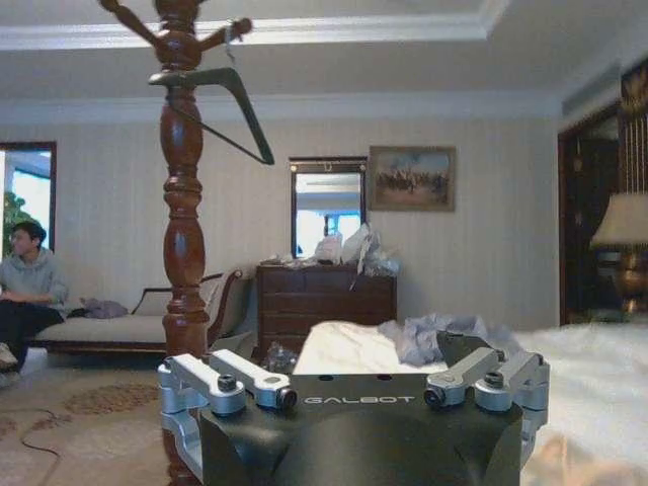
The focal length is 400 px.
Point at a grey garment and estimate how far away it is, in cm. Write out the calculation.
Position in the image: (38, 277)
Edge pixels: (30, 293), (48, 250)
Span in pixels = sqrt((48 - 30)^2 + (293 - 250)^2) = 47 px
Real span ≈ 36.9 cm
Depth = focal length * real span / span in pixels = 400 * 36.9 / 47 = 314.0 cm
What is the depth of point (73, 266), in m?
3.912
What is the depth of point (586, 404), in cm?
87.5
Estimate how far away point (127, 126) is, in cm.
392.8
